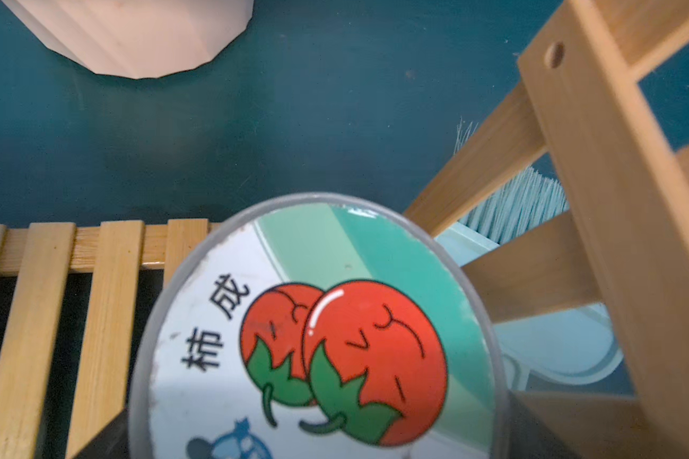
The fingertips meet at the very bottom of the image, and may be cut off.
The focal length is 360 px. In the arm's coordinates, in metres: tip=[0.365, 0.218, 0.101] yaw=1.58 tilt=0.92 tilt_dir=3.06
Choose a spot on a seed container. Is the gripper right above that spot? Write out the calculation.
Seed container: at (317, 372)
Going straight down, the gripper lands at: (311, 418)
Gap right in the image ≈ -0.002 m
Gap up in the image ≈ 0.009 m
Image right, in the arm's axes = (cos(yaw), sin(yaw)) = (cos(1.58), sin(1.58)) = (-0.009, 1.000)
Image up, in the arm's axes = (-sin(yaw), cos(yaw)) = (-1.000, -0.009)
Move = gap right × image right + gap up × image up = -0.002 × (-0.009, 1.000) + 0.009 × (-1.000, -0.009) = (-0.009, -0.002) m
Goal = tip + move = (0.365, 0.218) + (-0.009, -0.002) = (0.356, 0.216) m
Length of the move = √((-0.009)² + (-0.002)²) = 0.009 m
Lined up (within 0.02 m)? 0.009 < 0.02, so yes
